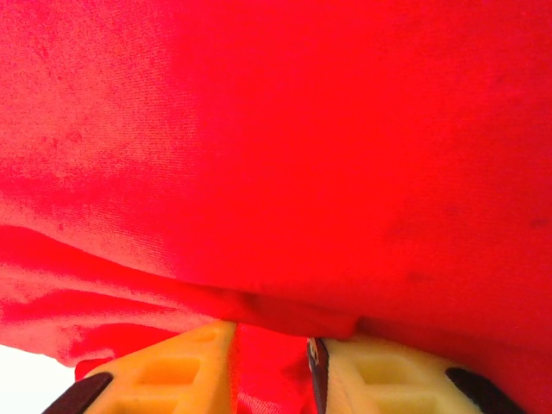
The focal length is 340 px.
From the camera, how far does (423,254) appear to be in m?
0.07

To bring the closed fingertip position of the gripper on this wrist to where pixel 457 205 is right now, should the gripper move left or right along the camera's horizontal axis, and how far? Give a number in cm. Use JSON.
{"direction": "right", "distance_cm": 3.3}

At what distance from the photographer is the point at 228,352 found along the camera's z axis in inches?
2.89

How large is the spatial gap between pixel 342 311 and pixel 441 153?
0.133 feet

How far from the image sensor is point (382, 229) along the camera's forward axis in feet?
0.23

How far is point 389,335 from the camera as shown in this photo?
0.254 ft

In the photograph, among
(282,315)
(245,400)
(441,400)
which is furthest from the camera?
(245,400)

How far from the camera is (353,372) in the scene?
0.06 meters

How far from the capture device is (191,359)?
0.07m

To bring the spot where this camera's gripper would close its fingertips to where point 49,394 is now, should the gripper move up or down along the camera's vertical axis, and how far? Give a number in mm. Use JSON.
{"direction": "down", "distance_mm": 96}

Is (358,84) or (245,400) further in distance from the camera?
(245,400)

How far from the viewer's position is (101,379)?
0.204 feet

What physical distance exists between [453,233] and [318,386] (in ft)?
0.17

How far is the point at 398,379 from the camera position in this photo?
2.74 inches

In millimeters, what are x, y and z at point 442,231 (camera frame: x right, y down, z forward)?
(33, 5, 65)

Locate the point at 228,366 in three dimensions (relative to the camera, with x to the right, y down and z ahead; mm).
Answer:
(-9, 34, 74)

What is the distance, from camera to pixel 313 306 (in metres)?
0.08

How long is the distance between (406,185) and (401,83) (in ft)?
0.06

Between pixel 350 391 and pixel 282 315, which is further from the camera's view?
pixel 282 315

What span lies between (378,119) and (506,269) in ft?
0.12

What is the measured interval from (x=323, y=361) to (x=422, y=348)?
0.072 ft

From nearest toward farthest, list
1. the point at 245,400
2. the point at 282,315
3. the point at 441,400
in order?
the point at 441,400
the point at 282,315
the point at 245,400

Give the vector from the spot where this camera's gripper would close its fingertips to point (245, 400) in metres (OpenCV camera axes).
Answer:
(-0.011, 0.033, 0.026)

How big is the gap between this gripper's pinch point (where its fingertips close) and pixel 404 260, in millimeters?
43

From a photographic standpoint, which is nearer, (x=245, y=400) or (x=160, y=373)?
(x=160, y=373)

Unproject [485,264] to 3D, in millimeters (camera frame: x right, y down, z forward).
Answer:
(40, 11, 64)

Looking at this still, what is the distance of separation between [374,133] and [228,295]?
53mm
